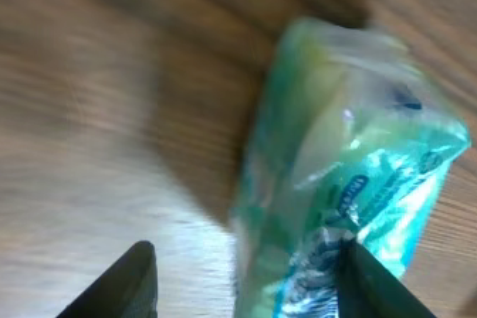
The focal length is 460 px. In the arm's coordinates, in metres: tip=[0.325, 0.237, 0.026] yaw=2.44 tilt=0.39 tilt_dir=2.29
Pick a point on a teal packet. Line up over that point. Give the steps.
Teal packet: at (359, 135)
Going straight down, the gripper lands at: (195, 170)
Error right in the picture: about 0.021 m
Error up in the picture: about 0.029 m
Picture right, in the arm's axes = (cos(yaw), sin(yaw)) = (cos(2.44), sin(2.44)) = (-0.764, 0.645)
Picture up, in the arm's axes = (-sin(yaw), cos(yaw)) = (-0.645, -0.764)
Move = error right * picture right + error up * picture up = 0.021 * (-0.764, 0.645) + 0.029 * (-0.645, -0.764) = (-0.035, -0.009) m
Goal = tip + move = (0.325, 0.237) + (-0.035, -0.009) = (0.290, 0.228) m
Distance to move = sqrt((-0.035)^2 + (-0.009)^2) = 0.036 m
Lined up already (within 0.02 m)? 0.036 >= 0.02, so no
